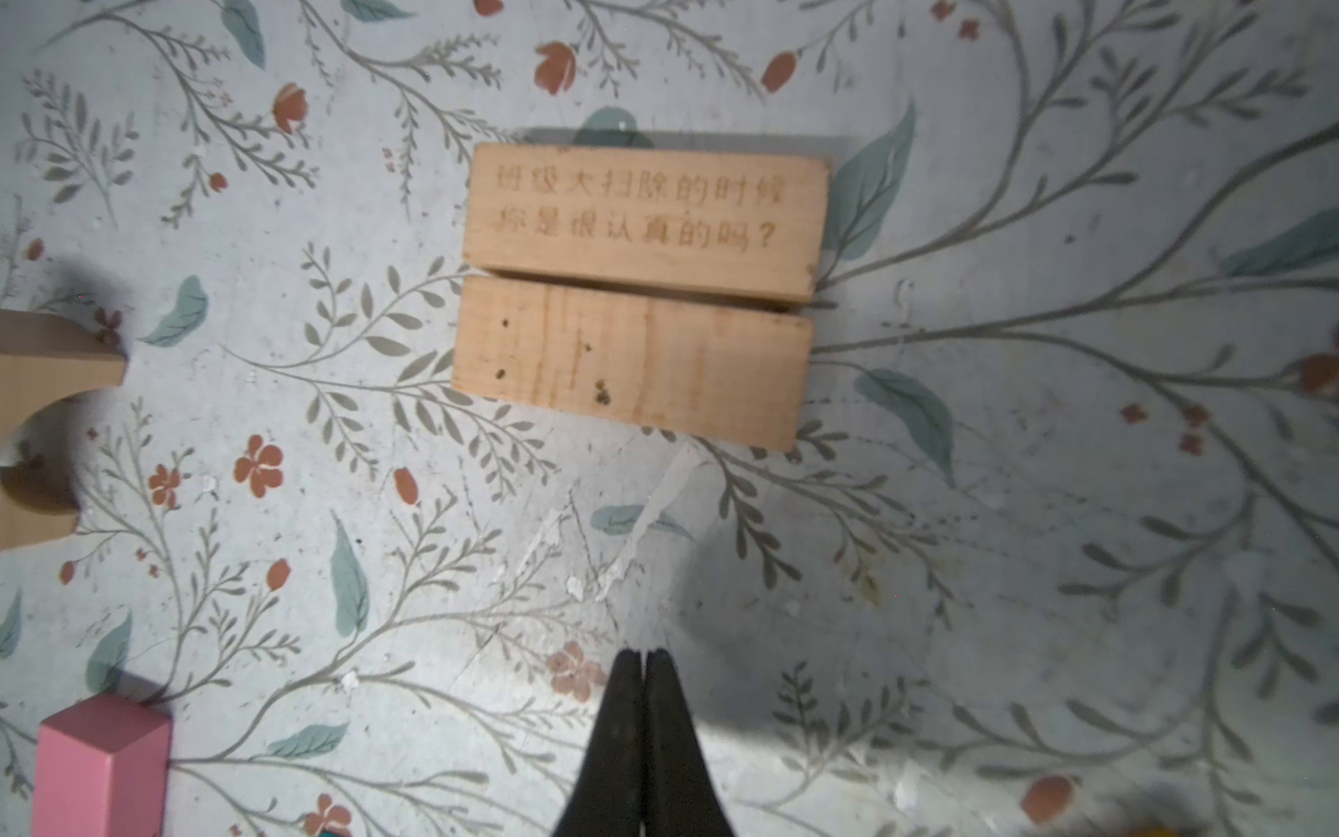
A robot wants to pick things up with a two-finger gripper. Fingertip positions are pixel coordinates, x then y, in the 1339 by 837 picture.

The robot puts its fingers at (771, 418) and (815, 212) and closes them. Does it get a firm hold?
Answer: No

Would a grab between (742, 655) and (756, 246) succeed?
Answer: No

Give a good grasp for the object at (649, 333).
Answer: [[614, 469], [659, 118]]

